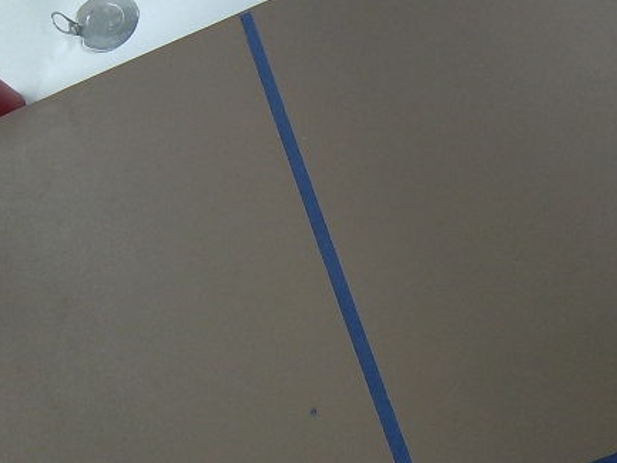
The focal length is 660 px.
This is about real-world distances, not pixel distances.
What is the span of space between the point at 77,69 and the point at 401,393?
0.457 meters

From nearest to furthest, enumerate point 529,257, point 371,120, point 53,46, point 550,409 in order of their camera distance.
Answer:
point 550,409
point 529,257
point 371,120
point 53,46

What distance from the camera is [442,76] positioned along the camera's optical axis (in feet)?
1.556

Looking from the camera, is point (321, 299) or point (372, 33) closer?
point (321, 299)

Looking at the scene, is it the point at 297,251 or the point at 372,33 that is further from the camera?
the point at 372,33

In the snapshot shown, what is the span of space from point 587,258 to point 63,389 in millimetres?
370

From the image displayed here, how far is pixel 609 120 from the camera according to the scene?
1.422 ft

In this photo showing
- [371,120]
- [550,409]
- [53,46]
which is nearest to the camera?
[550,409]

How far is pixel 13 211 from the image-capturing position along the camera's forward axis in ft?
1.747

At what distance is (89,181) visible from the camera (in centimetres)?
52.3

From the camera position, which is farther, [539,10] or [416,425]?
[539,10]

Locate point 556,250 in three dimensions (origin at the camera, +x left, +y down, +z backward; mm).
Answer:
(-161, 12, -417)

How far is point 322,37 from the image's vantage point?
50.9 cm

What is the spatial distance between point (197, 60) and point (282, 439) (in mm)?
295

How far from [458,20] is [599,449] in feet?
1.020

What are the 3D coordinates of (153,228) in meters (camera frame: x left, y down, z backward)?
(0.113, -0.002, -0.497)

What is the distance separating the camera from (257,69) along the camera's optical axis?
0.515 metres

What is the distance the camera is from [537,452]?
0.385 meters

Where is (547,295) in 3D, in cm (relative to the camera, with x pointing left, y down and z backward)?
(-15.3, 4.1, -41.0)

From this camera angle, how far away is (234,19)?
1.752ft

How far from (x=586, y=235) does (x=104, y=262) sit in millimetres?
339

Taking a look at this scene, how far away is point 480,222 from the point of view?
43.6cm

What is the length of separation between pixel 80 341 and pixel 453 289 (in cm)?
26.7
